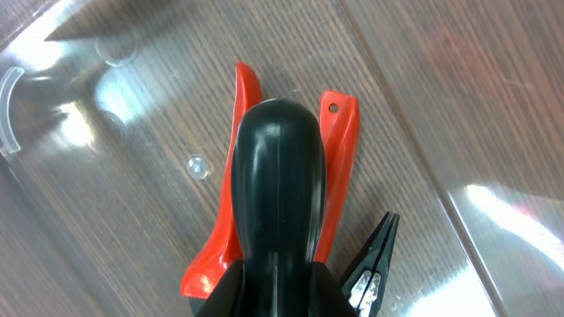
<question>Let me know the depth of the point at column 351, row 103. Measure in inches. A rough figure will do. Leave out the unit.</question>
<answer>4</answer>
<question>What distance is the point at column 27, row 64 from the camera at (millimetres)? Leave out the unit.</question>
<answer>132</answer>
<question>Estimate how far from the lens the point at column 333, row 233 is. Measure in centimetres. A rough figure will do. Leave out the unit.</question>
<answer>12</answer>
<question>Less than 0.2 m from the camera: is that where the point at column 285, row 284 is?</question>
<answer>yes</answer>
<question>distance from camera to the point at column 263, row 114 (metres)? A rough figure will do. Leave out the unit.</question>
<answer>0.07</answer>
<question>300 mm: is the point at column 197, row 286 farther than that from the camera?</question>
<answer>no</answer>
